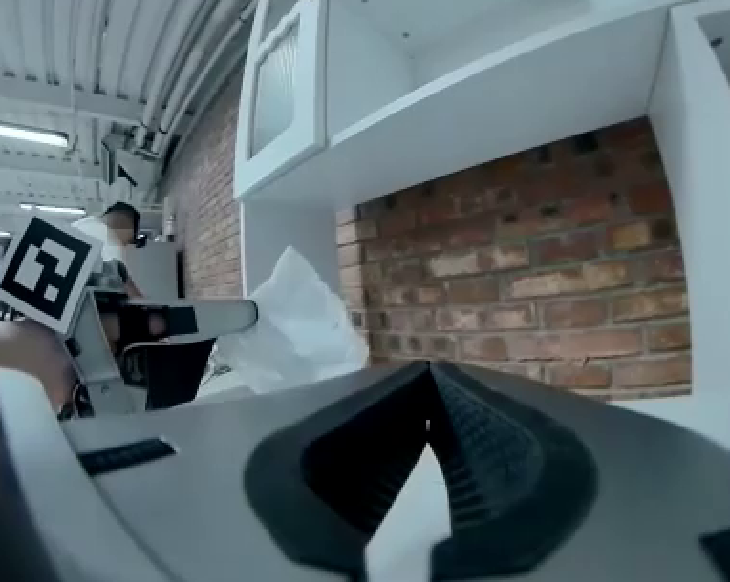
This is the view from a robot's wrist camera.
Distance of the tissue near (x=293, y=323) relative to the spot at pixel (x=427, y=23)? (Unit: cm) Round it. The distance is about 59 cm.
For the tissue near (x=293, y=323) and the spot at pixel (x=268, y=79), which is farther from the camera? Looks like the spot at pixel (x=268, y=79).
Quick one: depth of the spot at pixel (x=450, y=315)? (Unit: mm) About 598 mm.
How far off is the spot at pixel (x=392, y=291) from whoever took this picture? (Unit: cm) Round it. I'd say 70 cm.
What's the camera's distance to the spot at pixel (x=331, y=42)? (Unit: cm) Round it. That's 35 cm.
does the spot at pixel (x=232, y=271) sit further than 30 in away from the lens yes
